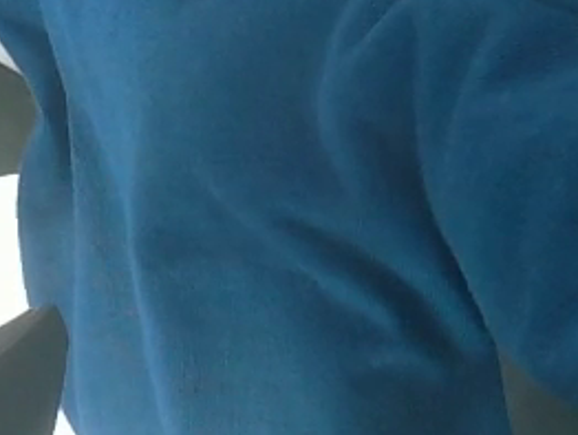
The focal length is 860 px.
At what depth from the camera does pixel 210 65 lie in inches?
5.83

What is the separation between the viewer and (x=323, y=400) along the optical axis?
148 mm

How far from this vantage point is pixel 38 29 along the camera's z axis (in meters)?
0.197

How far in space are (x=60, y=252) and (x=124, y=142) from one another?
0.171ft

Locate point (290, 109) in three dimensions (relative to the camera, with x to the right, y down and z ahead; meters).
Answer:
(0.000, -0.018, 0.142)

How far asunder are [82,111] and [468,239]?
108 millimetres

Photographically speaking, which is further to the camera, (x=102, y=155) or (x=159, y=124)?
(x=102, y=155)

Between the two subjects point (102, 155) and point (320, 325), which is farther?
point (102, 155)

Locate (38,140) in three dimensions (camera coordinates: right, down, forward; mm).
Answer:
(-61, -19, 211)

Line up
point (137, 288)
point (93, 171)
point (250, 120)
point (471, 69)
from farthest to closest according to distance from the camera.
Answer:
point (93, 171) → point (137, 288) → point (250, 120) → point (471, 69)

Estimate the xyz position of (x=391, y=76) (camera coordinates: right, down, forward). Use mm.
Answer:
(15, -21, 127)

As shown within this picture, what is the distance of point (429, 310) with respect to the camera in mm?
139

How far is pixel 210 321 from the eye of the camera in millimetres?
161

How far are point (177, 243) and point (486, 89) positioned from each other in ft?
0.233

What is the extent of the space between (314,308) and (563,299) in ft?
0.186

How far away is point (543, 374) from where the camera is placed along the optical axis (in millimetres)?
102

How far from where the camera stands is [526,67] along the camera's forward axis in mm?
111

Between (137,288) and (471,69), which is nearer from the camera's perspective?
(471,69)

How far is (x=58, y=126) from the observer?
205 millimetres

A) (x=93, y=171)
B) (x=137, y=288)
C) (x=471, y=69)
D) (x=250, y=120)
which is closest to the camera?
(x=471, y=69)

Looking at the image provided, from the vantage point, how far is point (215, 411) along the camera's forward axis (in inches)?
6.48

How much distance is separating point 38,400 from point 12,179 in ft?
0.636

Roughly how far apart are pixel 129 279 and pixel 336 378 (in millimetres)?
62
